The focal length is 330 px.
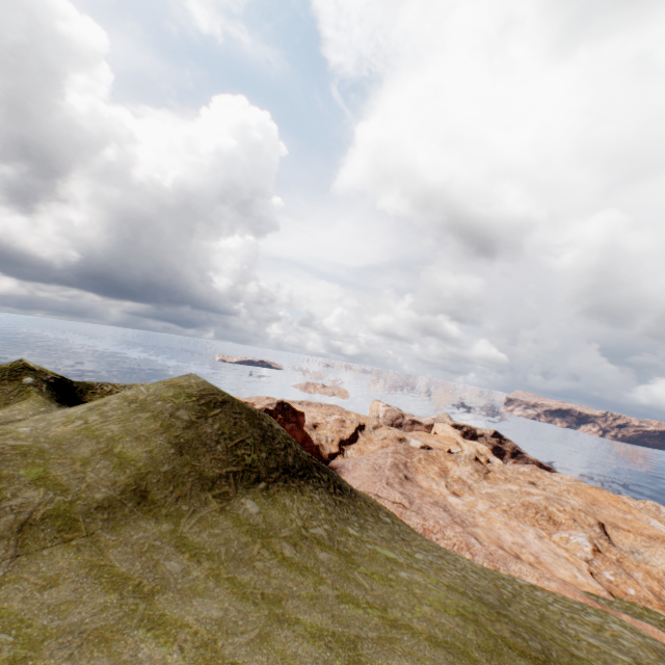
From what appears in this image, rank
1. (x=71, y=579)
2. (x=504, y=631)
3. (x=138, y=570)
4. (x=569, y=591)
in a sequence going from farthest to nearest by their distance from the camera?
(x=569, y=591), (x=504, y=631), (x=138, y=570), (x=71, y=579)

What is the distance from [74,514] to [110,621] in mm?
5723

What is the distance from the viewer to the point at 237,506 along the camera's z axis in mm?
17391

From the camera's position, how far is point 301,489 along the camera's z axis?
2184cm

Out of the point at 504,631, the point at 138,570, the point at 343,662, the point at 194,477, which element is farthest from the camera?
the point at 194,477

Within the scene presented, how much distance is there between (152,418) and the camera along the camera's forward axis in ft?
67.6

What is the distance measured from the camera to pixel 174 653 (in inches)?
348

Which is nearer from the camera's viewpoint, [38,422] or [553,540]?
[38,422]

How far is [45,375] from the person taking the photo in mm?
34562

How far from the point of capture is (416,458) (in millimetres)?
51031

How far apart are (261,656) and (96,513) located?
9353 mm

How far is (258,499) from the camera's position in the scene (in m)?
18.6

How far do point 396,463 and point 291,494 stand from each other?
28.8 metres

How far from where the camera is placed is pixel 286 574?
13844 mm

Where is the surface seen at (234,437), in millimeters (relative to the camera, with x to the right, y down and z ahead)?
(-6478, 6958, 21938)

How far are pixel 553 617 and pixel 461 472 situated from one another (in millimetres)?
34533

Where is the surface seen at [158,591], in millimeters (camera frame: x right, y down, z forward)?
(-5840, 8698, 11156)

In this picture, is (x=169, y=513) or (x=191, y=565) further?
(x=169, y=513)

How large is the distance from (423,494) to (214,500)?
27.6 m

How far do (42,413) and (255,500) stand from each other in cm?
2238

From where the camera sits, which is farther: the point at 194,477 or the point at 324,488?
the point at 324,488

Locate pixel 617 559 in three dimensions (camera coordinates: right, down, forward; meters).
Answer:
(26.78, 21.32, 31.22)

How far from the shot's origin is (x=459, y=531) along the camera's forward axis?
1125 inches
